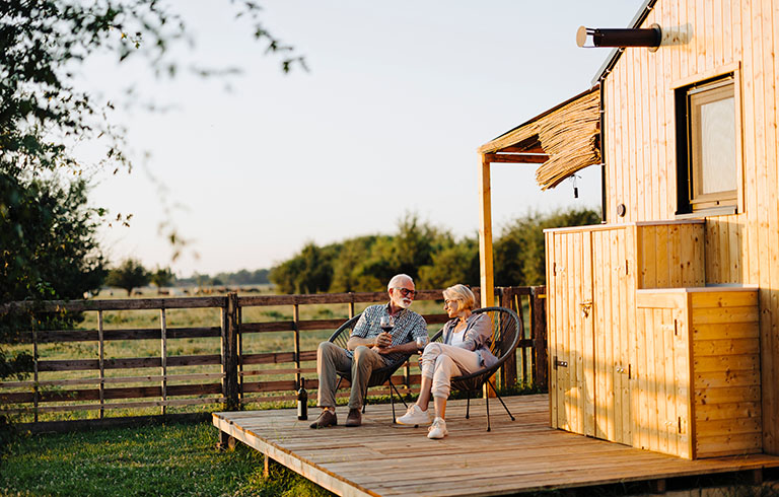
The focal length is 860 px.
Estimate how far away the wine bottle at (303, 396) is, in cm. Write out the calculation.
Edge pixels: (302, 377), (302, 420)
True size ≈ 35.9 cm
Size in pixels = 420 − 377 = 43 px
Depth = focal length × true size / size in pixels = 860 × 35.9 / 43 = 718.0 cm
